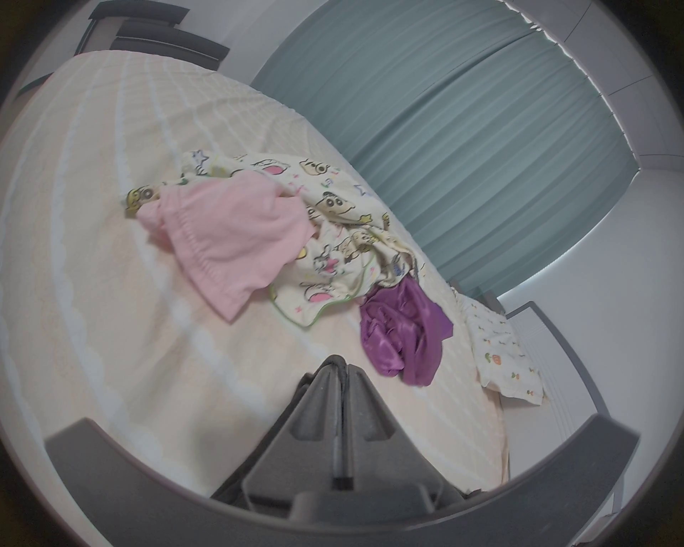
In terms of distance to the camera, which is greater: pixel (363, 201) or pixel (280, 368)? pixel (363, 201)
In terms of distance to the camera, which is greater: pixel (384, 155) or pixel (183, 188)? pixel (384, 155)
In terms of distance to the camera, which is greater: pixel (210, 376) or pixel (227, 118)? pixel (227, 118)
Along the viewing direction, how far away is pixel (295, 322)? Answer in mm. ~181 millimeters
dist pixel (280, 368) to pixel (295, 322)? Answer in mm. ~49 millimeters
